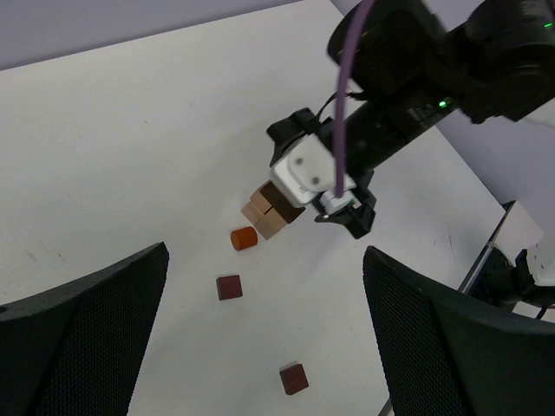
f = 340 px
With pixel rows counted downward from the top edge, which has the larger row number, the round-edged orange-brown block @ 244,238 or the dark reddish-brown cube @ 293,377? -> the dark reddish-brown cube
Once the picture is rotated 180 degrees, which would have the smaller top-origin y pixel value, the dark reddish-brown cube @ 293,377 or the round-edged orange-brown block @ 244,238? -> the dark reddish-brown cube
